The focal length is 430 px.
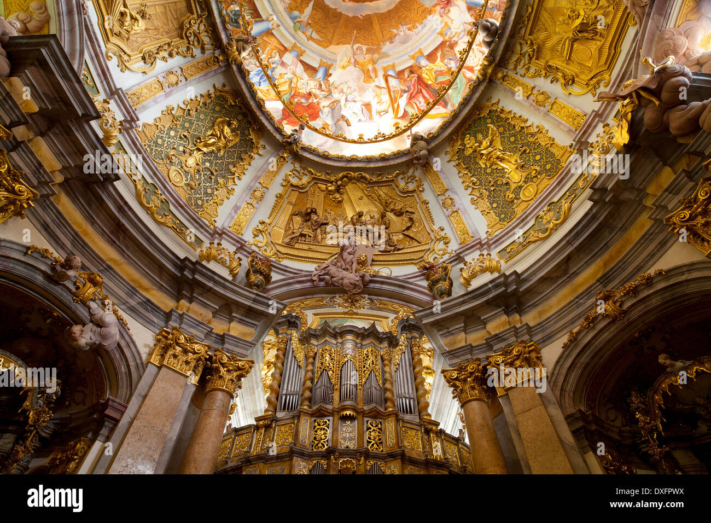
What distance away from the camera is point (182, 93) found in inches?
451

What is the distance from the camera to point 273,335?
1199 cm

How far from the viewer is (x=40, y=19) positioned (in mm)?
6973

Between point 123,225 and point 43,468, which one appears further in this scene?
point 123,225

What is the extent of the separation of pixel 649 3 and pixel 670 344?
5.88m

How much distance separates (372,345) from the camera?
36.7 ft

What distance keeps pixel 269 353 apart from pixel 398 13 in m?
12.9

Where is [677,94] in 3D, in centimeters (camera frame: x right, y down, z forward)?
(444, -231, 597)

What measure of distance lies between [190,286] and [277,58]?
9.71m

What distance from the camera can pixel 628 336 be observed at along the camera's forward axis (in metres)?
6.69

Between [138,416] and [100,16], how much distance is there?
811 cm

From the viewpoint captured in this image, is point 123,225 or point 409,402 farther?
point 409,402

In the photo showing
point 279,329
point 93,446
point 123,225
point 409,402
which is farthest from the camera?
point 279,329

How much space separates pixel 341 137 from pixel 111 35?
7.44 m

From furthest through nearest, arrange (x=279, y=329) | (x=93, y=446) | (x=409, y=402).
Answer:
(x=279, y=329), (x=409, y=402), (x=93, y=446)

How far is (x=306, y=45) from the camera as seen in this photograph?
613 inches

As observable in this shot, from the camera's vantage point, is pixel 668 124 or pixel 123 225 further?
pixel 123 225

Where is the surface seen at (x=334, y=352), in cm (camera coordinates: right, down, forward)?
(-53, 229, 1086)

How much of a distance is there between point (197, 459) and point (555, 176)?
375 inches

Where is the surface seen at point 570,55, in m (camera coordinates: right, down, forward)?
(5.17, -4.96, 10.41)

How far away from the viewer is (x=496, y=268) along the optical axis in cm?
997

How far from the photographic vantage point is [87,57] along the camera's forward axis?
333 inches

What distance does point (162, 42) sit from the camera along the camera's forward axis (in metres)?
10.8
